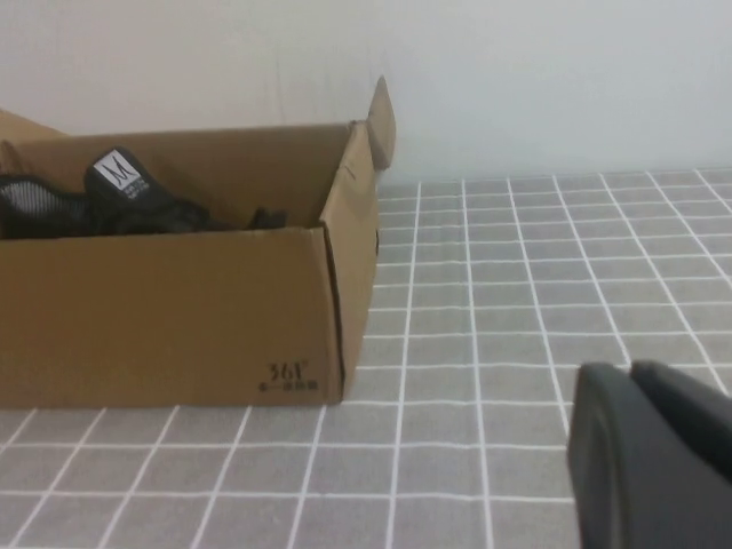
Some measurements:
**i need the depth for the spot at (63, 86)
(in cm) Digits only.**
75.2

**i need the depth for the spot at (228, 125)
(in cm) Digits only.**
76.0

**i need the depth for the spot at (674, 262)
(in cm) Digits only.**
56.6

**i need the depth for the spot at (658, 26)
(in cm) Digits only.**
67.9

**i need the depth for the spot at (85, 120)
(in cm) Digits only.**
77.2

